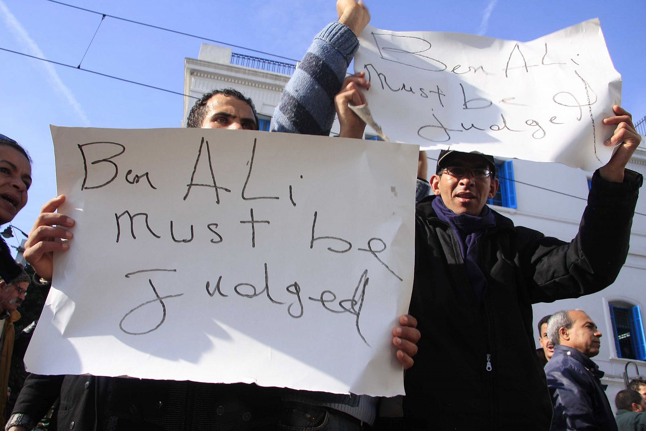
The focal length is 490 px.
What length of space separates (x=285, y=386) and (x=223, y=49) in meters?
12.8

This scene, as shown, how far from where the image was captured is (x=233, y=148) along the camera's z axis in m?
1.52

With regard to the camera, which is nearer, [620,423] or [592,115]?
[592,115]

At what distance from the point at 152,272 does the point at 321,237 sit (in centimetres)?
50

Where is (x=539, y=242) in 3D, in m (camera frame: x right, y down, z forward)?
(0.84, 0.10, 1.90)

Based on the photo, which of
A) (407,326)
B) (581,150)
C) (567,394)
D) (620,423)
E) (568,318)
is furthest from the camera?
(620,423)

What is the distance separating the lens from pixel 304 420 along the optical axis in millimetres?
1421

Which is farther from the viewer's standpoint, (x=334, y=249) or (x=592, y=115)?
(x=592, y=115)

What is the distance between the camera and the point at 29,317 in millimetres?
10992

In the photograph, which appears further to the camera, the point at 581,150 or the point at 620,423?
the point at 620,423

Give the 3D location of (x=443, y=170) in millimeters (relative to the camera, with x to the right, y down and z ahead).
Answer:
(534, -199, 2178)

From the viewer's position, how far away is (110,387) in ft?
4.63

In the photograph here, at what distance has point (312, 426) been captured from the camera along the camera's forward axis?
1408 mm

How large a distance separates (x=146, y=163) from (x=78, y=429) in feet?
2.58

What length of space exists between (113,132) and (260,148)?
46 centimetres

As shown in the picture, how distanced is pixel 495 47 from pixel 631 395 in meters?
4.76

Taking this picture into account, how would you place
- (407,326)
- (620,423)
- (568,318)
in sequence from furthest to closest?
(620,423) > (568,318) > (407,326)

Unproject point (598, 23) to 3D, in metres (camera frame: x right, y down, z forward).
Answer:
(1.04, -0.73, 1.86)

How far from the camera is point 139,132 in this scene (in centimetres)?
153

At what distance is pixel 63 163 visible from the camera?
150 centimetres

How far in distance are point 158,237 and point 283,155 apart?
45cm

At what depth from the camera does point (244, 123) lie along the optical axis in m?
1.97

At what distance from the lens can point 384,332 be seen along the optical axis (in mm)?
1342
